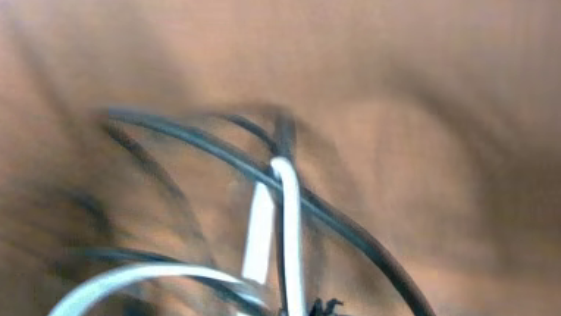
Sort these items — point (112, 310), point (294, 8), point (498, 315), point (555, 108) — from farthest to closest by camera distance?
point (294, 8) > point (112, 310) > point (555, 108) > point (498, 315)

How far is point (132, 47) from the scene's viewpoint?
307 mm

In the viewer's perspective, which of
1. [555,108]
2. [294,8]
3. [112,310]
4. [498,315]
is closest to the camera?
[498,315]

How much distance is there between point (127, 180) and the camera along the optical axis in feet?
0.904

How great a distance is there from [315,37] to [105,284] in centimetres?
17.6

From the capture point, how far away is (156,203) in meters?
0.265

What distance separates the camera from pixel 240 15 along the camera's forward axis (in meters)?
0.289

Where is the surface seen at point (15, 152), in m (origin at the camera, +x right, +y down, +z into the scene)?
(-0.170, -0.003, 0.310)

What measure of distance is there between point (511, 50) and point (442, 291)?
0.397 feet

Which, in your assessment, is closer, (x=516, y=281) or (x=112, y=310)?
(x=516, y=281)

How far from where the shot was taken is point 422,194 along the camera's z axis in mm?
221

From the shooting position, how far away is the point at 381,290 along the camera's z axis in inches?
8.37

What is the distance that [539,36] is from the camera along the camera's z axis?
22.9cm

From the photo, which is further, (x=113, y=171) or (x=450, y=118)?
(x=113, y=171)

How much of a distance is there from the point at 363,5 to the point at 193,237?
0.512 feet

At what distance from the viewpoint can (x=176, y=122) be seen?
0.278 metres

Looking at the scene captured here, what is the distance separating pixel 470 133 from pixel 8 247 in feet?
0.886

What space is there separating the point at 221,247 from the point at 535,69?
17.6cm

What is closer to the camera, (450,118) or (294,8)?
(450,118)

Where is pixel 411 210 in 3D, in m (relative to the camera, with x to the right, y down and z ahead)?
(0.062, 0.025, 0.220)

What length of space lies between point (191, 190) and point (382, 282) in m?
0.113

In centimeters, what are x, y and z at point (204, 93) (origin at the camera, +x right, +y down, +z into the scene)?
(-4.3, -3.7, 27.9)

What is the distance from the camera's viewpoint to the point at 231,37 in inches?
11.26
